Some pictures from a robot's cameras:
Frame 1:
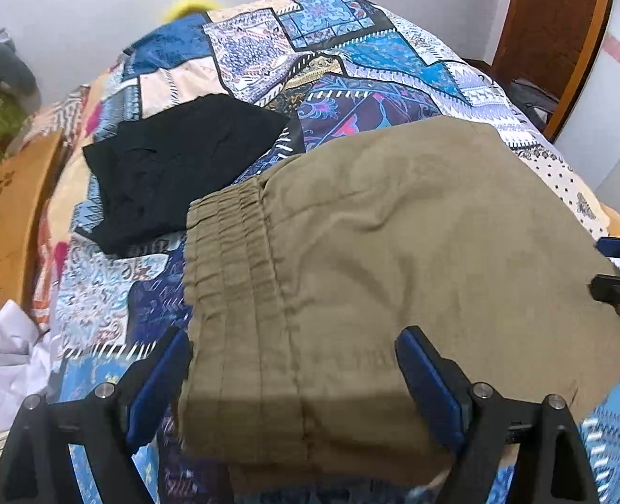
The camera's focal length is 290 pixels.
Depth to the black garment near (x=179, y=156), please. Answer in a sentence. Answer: The camera sees the black garment near (x=179, y=156) at a depth of 0.338 metres.
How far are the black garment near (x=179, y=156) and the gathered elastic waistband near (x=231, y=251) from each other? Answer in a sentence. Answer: As the crow flies, the black garment near (x=179, y=156) to the gathered elastic waistband near (x=231, y=251) is 0.265 metres.
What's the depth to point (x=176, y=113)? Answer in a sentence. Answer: The distance from the camera to point (x=176, y=113) is 0.396 metres.
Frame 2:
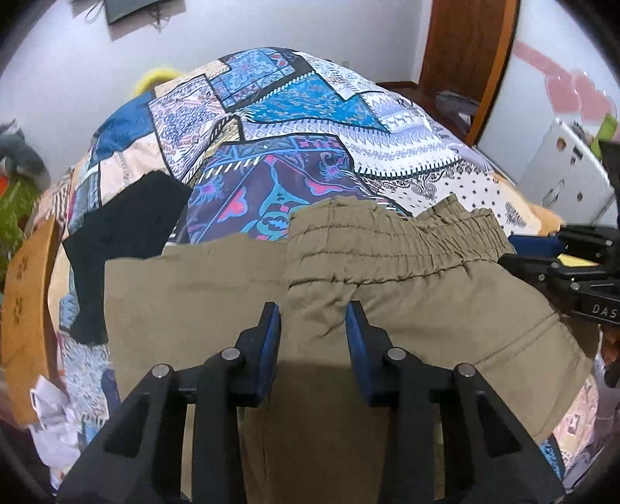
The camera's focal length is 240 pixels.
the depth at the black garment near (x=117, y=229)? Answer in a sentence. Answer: The black garment near (x=117, y=229) appears at a camera distance of 0.293 metres.
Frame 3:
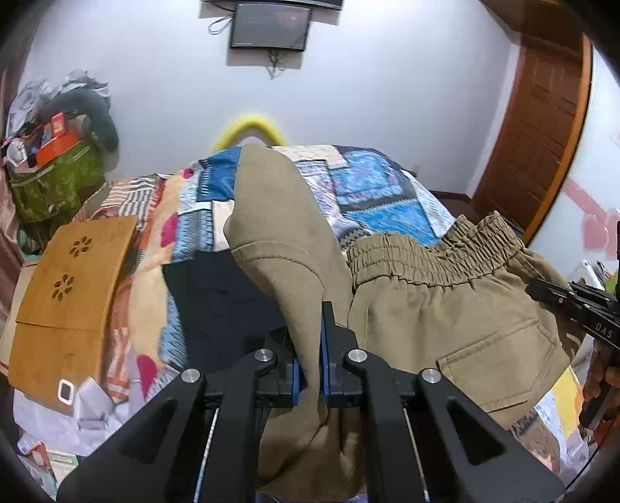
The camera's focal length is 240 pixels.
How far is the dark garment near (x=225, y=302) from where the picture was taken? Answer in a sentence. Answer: The dark garment near (x=225, y=302) appears at a camera distance of 0.371 metres.
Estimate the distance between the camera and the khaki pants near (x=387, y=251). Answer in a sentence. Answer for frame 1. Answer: The distance from the camera to the khaki pants near (x=387, y=251) is 0.137 metres.
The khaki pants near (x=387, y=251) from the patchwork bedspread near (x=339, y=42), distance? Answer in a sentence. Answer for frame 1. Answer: The patchwork bedspread near (x=339, y=42) lies at a distance from the khaki pants near (x=387, y=251) of about 0.579 metres.
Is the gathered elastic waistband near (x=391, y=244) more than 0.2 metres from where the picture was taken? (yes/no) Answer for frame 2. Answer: no
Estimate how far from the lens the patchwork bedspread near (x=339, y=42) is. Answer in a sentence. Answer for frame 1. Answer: The distance between the lens and the patchwork bedspread near (x=339, y=42) is 0.504 metres.
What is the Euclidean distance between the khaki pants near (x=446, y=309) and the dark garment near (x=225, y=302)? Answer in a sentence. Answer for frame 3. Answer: The distance from the khaki pants near (x=446, y=309) to the dark garment near (x=225, y=302) is 0.329 metres.
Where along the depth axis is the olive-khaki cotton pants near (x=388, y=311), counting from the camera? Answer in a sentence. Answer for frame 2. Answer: Seen from the camera, the olive-khaki cotton pants near (x=388, y=311) lie at a depth of 0.119 metres.
